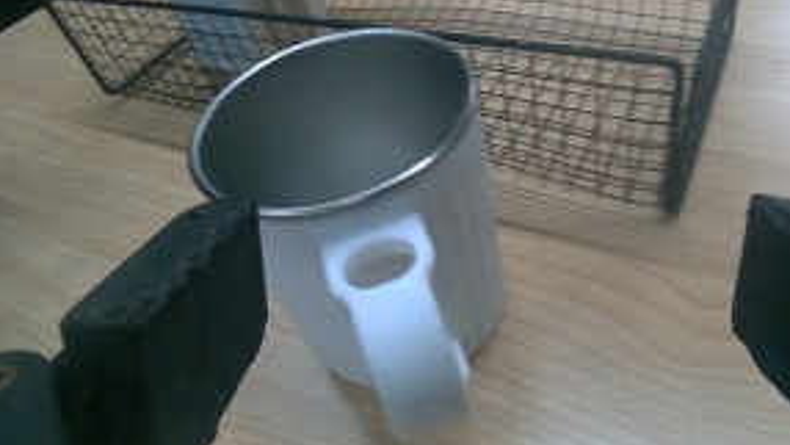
Input: What size is the mug along its longest edge? Tell me briefly.
Output: Somewhere around 124 millimeters.
Input: will need to grip the mug, how wide is it
Tell me briefly.
Output: Looks like 74 millimeters.
Input: Tell me how far into the scene the handle sits, measured from the camera. Tell me briefly.
Output: About 136 millimeters.
Input: Please tell me the depth of the mug as seen from the camera. Tell me briefly.
Output: Approximately 151 millimeters.
